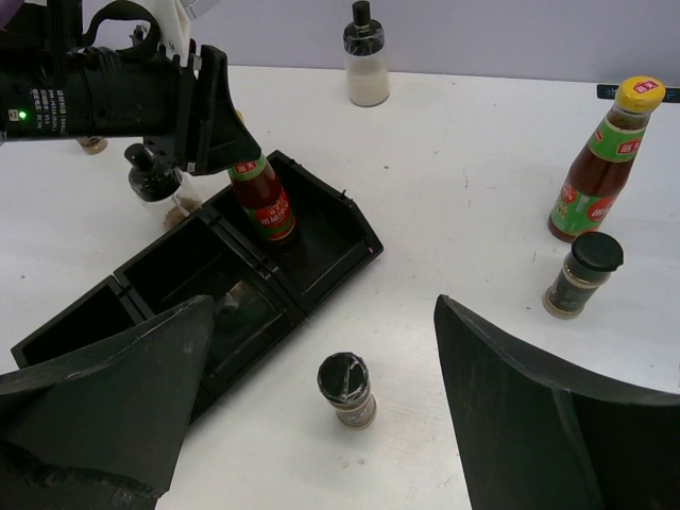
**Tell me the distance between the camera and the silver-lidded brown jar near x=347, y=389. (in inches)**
approx. 12.7 inches

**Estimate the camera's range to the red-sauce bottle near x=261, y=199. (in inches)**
approx. 18.0 inches

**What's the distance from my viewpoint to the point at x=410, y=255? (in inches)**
approx. 19.8 inches

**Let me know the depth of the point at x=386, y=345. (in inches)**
approx. 17.6 inches

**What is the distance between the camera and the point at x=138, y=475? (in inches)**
approx. 3.8 inches

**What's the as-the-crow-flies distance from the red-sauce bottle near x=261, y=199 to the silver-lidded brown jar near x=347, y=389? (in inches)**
approx. 9.2 inches

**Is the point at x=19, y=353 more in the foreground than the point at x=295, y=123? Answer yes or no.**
yes

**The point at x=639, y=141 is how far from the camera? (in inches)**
approx. 14.3 inches

